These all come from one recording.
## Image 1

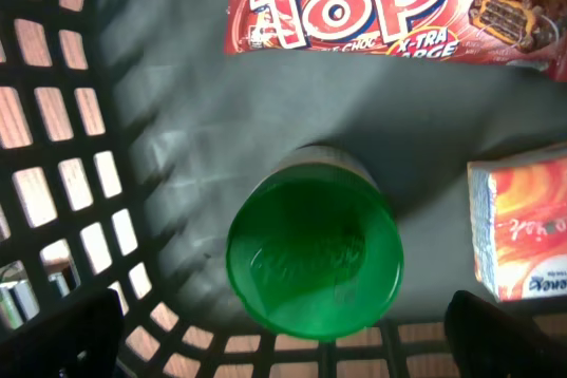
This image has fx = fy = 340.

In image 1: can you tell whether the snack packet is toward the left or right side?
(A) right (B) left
(A)
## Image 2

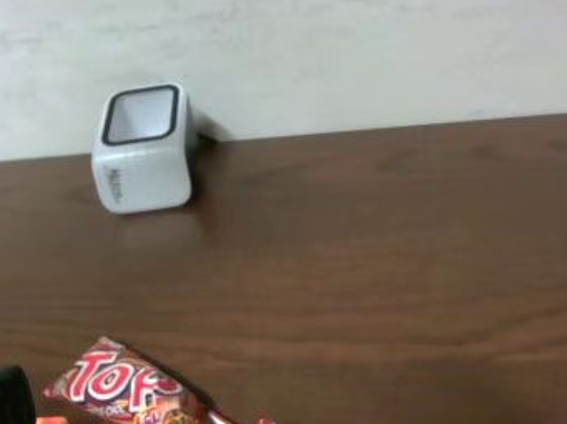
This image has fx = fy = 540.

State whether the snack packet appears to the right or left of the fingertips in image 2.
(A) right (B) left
(B)
